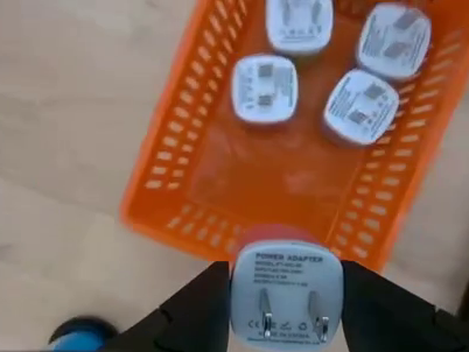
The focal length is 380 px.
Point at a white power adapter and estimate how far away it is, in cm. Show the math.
Position in the image: (286, 293)
Opposite edges: (287, 240), (287, 351)
Size in pixels = 351 - 240 = 111 px
Real size ≈ 2.9 cm
Depth = focal length * real size / size in pixels = 380 * 2.9 / 111 = 9.9 cm
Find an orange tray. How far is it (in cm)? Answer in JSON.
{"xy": [211, 129], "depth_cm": 21.7}
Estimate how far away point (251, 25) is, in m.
0.209
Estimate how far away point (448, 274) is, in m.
0.220
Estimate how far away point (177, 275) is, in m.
0.226
